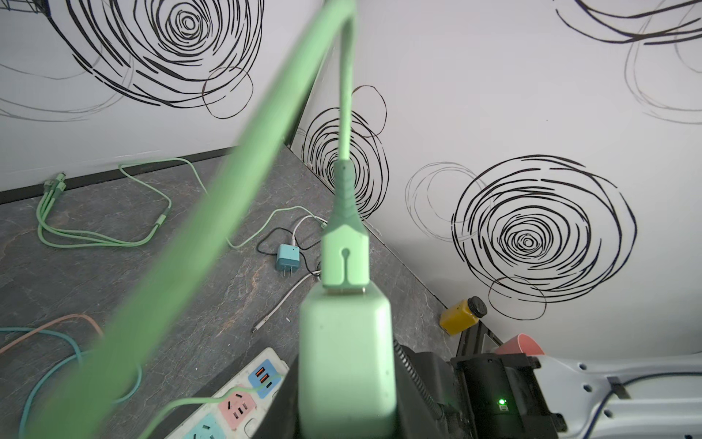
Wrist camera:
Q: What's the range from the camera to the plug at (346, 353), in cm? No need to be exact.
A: 6 cm from the camera.
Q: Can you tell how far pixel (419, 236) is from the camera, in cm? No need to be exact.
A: 68 cm from the camera.
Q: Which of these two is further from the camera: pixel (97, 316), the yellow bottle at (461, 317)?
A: It's the yellow bottle at (461, 317).
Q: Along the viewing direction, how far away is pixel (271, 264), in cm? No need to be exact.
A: Roughly 48 cm from the viewpoint.
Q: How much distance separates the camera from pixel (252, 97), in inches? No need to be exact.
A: Maybe 24 in.
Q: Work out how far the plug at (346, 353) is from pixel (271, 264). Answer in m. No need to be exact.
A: The distance is about 0.45 m.
